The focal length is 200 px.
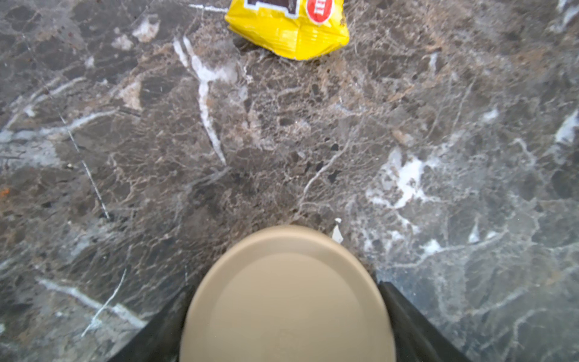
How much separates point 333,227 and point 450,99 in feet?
0.295

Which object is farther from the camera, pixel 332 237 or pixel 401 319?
pixel 332 237

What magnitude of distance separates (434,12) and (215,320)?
0.176m

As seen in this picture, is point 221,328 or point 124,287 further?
point 124,287

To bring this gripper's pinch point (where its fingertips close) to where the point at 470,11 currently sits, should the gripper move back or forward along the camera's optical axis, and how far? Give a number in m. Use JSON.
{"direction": "forward", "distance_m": 0.018}

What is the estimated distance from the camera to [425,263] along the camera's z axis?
0.333ft

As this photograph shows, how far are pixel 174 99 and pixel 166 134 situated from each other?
0.018 meters

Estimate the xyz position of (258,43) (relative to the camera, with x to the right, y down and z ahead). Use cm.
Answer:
(-1.6, -6.6, 10.6)

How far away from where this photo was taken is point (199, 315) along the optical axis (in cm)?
7.1

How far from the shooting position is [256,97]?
10.8 centimetres

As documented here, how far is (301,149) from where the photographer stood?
106 mm

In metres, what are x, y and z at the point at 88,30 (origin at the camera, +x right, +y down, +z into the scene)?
(-0.111, -0.077, 0.111)

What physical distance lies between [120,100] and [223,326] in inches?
4.59

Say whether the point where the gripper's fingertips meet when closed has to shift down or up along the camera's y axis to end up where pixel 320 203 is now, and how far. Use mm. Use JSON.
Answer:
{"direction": "up", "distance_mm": 39}

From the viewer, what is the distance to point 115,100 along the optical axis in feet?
0.355

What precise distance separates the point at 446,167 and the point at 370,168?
0.040 m

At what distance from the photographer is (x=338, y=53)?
111 mm

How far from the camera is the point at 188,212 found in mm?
103

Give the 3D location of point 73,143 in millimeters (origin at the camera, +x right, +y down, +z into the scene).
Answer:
(-113, -18, 106)

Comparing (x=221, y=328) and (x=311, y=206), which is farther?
(x=311, y=206)

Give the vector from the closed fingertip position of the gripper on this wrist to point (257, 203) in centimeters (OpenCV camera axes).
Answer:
(-1.6, -3.9, 0.9)

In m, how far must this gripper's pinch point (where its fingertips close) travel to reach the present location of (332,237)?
0.033

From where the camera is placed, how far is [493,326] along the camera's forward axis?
0.325 feet

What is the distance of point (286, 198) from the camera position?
0.342ft

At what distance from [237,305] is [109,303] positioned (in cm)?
7.7
